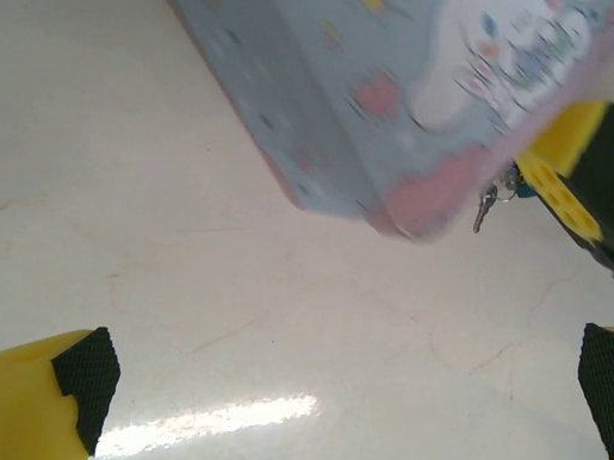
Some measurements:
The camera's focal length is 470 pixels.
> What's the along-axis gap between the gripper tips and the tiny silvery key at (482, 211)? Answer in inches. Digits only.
6.6
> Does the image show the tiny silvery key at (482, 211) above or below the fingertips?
above
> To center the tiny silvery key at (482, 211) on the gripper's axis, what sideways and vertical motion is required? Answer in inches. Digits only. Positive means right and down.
3.2, 2.7
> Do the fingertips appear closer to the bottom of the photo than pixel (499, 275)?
yes
